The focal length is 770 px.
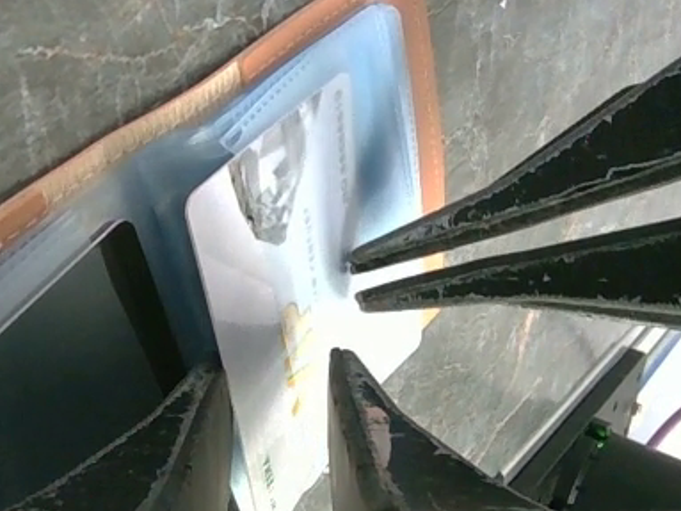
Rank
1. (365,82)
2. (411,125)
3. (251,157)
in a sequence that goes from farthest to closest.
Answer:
(411,125), (365,82), (251,157)

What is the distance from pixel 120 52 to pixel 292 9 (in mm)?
41

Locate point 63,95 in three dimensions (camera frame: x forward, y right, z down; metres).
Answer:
(0.110, -0.041, -0.023)

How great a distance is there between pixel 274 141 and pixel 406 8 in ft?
0.178

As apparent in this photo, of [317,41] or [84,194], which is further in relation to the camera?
[317,41]

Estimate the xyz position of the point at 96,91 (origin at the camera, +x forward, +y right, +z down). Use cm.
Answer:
(11.5, -3.7, -2.5)

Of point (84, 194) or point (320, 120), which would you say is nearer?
point (84, 194)

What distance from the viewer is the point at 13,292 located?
0.110 meters

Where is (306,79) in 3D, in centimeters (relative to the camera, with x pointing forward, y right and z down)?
(14.4, -0.7, -3.3)

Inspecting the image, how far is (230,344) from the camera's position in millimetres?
146

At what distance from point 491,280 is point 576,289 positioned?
0.051 ft

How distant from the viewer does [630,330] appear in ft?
1.492

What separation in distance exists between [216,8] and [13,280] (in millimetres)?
57

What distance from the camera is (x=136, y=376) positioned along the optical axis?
0.438ft

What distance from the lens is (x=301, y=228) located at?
154 millimetres

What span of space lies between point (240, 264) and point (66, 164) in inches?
1.56

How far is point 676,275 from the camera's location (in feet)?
0.410

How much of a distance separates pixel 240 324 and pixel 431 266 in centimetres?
6.4

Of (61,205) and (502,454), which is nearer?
(61,205)

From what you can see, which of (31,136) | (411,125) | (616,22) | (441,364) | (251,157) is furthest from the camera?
(616,22)

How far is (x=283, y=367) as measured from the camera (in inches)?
6.39

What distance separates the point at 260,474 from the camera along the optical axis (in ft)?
0.555

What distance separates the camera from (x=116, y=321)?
0.126m
